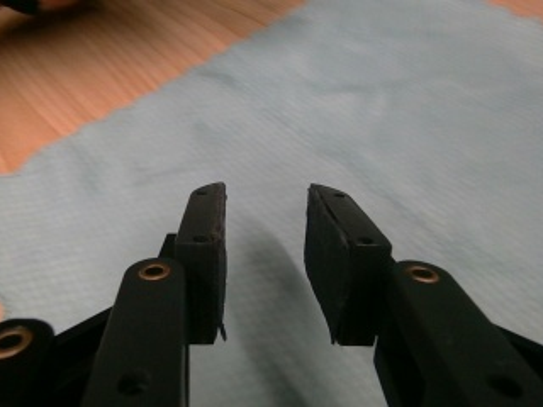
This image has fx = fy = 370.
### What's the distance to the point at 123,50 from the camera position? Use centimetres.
It's about 18.1 centimetres away.

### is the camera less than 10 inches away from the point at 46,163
yep

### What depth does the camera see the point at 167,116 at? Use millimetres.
Roughly 156 millimetres from the viewpoint.

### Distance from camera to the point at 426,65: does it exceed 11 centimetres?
yep

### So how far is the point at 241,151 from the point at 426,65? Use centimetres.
Close to 9.8 centimetres.

